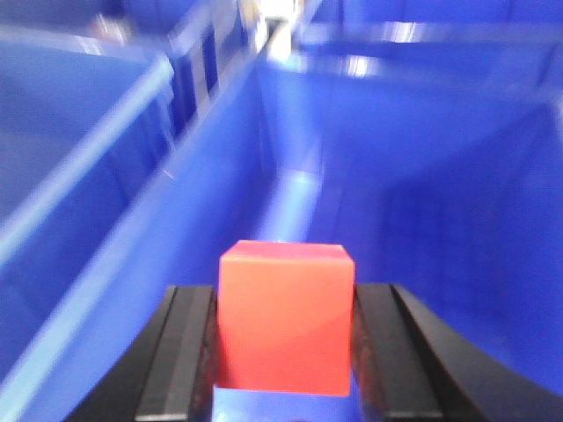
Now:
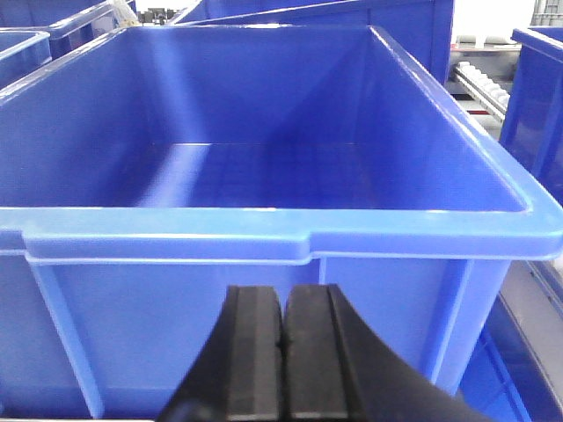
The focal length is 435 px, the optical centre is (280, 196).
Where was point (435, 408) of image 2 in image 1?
on the gripper
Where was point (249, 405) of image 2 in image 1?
on the gripper
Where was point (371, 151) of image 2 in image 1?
[514, 263]
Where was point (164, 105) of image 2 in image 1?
[281, 138]
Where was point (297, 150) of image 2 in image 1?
[419, 214]
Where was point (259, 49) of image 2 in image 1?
[401, 102]
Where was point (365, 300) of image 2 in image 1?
out of view
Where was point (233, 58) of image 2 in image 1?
[368, 107]
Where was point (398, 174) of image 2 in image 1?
[549, 354]
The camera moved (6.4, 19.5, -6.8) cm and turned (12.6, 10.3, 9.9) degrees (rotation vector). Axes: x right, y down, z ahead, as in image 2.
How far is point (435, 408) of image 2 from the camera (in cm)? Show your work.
Match in image 1: it moves with the camera, so can't triangulate
Depth by eye ≈ 6.5 cm
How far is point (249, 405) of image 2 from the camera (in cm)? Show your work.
Match in image 1: it moves with the camera, so can't triangulate
Depth by eye ≈ 6.8 cm
